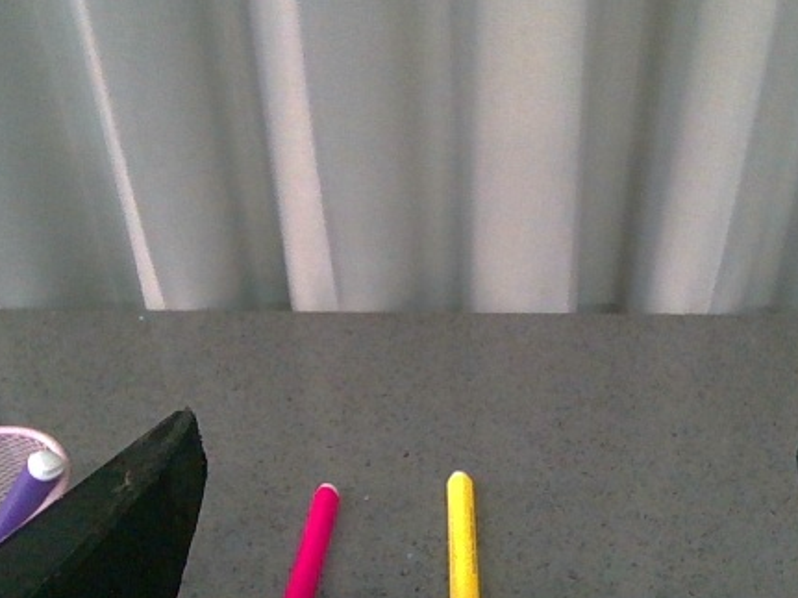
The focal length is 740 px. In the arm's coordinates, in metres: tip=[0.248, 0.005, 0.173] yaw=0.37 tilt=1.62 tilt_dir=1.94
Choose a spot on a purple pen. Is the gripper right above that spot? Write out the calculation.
Purple pen: at (23, 491)
Where the gripper would land: below the image
Error right in the image: about -0.203 m
Error up in the image: about 0.175 m
Image right, in the arm's axes = (cos(yaw), sin(yaw)) = (cos(0.37), sin(0.37)) = (0.932, 0.362)
Image up, in the arm's axes = (-sin(yaw), cos(yaw)) = (-0.362, 0.932)
Move = error right * image right + error up * image up = -0.203 * (0.932, 0.362) + 0.175 * (-0.362, 0.932) = (-0.253, 0.090) m
New position = tip + move = (0.248, 0.005) + (-0.253, 0.090) = (-0.005, 0.095) m
Length of the move = sqrt((-0.253)^2 + 0.090^2) = 0.269 m
Lined up (within 0.02 m)? 0.269 >= 0.02, so no
